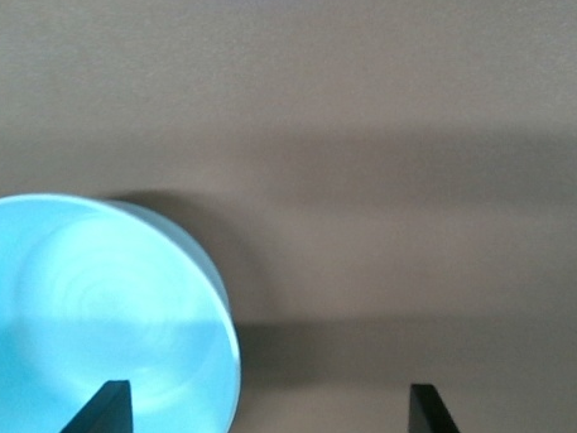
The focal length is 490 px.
Question: Camera distance of the spot at pixel x=548, y=159? Round it.
Answer: Its depth is about 18 centimetres.

Question: depth from camera for the spot at pixel x=273, y=403
Round it.
Answer: Around 21 centimetres.

Question: Estimate the distance from the camera to the spot at pixel x=356, y=104. Round it.
Answer: Approximately 18 centimetres.

Question: Of the spot at pixel x=120, y=351 and the spot at pixel x=424, y=67, which sits deeper in the scene?
Answer: The spot at pixel x=120, y=351, it's more distant.

Question: distance from the spot at pixel x=356, y=104 to the spot at pixel x=211, y=158? Round it.
Answer: ~6 centimetres

Question: Distance, the spot at pixel x=448, y=354 to the spot at pixel x=120, y=351? Round it.
Answer: roughly 14 centimetres

Question: how far is the spot at pixel x=548, y=159 from the spot at pixel x=273, y=403 in real life
Round it.
Answer: Close to 15 centimetres.

Question: Range to the spot at pixel x=211, y=158? Round it.
Answer: 19 centimetres, roughly.

